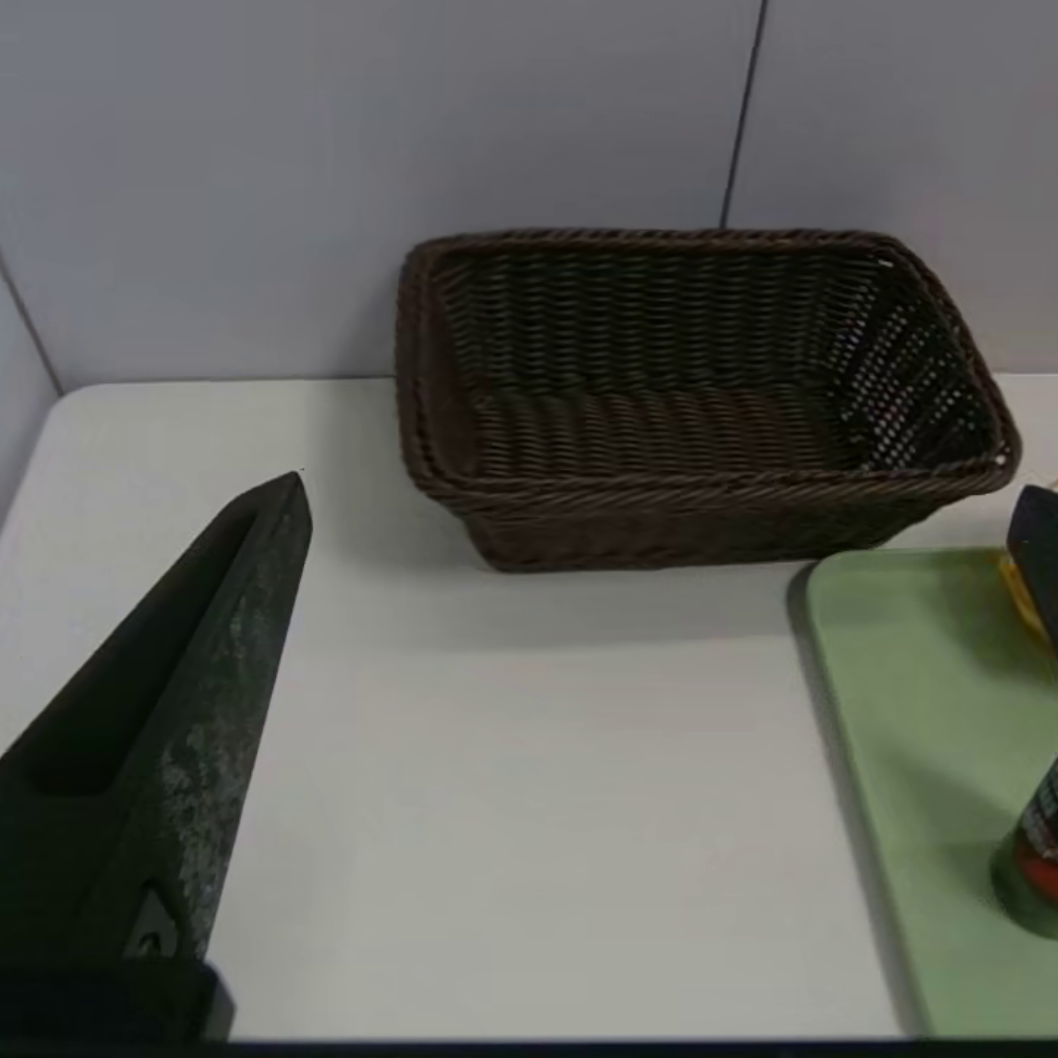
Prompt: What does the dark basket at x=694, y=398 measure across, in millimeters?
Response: 188 mm

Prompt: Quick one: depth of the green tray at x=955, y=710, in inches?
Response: Around 18.4 in.

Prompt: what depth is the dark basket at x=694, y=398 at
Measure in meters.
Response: About 0.594 m.

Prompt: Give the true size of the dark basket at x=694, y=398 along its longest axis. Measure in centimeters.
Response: close to 29.4 cm

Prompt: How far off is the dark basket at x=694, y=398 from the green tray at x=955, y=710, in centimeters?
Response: roughly 24.2 cm

